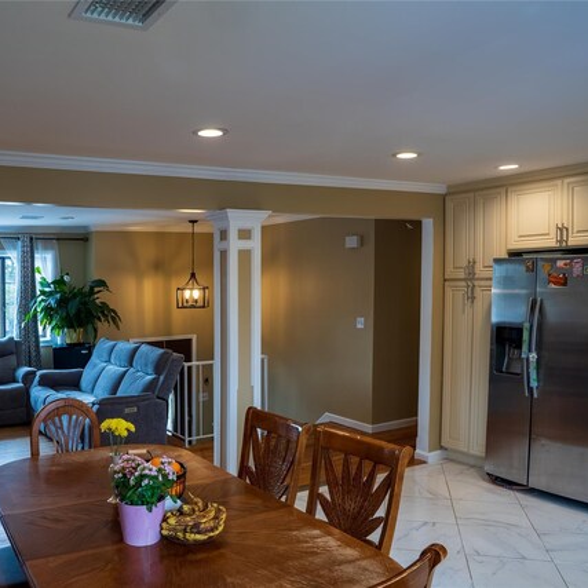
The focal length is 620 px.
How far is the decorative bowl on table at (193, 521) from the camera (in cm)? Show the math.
Edge pixels: (162, 520), (226, 520)
Physical size ~ 19.8 cm
Size in the image = 226 - 162 = 64 px
Distance = focal length * physical size / size in the image = 620 * 19.8 / 64 = 191.8 cm
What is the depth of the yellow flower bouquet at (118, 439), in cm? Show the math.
Edge pixels: (114, 417), (114, 457)
Physical size ~ 14.1 cm
Size in the image = 457 - 417 = 40 px
Distance = focal length * physical size / size in the image = 620 * 14.1 / 40 = 218.6 cm
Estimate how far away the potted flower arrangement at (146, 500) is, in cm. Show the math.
Edge pixels: (138, 455), (138, 547)
Physical size ~ 28.3 cm
Size in the image = 547 - 455 = 92 px
Distance = focal length * physical size / size in the image = 620 * 28.3 / 92 = 190.7 cm
